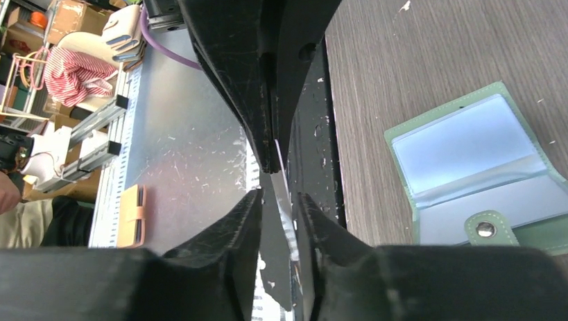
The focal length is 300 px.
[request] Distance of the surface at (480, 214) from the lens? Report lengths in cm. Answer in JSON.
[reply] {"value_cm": 17.7}
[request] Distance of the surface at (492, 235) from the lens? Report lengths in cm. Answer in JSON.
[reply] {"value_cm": 17.0}
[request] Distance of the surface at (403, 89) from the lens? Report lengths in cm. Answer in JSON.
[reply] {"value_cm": 30.2}
